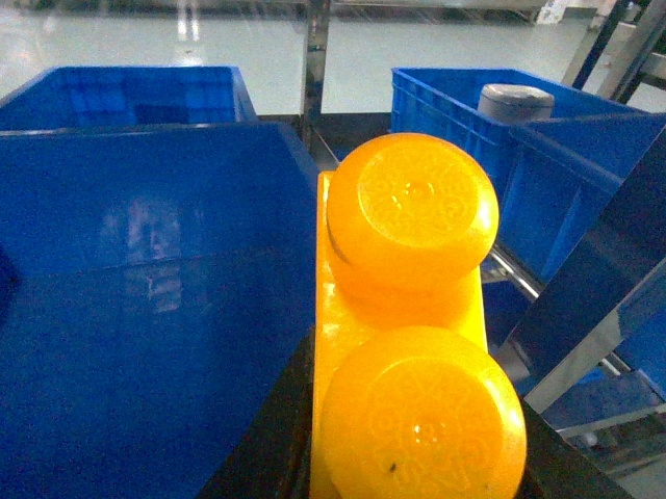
Q1. hey which is further back, the spot at pixel (388, 158) or the spot at pixel (178, 458)
[1] the spot at pixel (388, 158)
[2] the spot at pixel (178, 458)
A1. [2]

Q2. Camera-to-spot at pixel (571, 109) range?
[1] 85 centimeters
[2] 147 centimeters
[3] 28 centimeters
[4] 49 centimeters
A2. [1]

Q3. I want to know how far the spot at pixel (72, 97) is from the camera.
[1] 17 centimeters
[2] 36 centimeters
[3] 78 centimeters
A3. [3]

Q4. Compute the depth difference, the spot at pixel (36, 84) minus the spot at pixel (175, 374).
[1] 17 centimeters
[2] 26 centimeters
[3] 11 centimeters
A4. [2]

Q5. How far is the spot at pixel (175, 468) from where the picture was taken?
[1] 33 centimeters
[2] 60 centimeters
A5. [1]

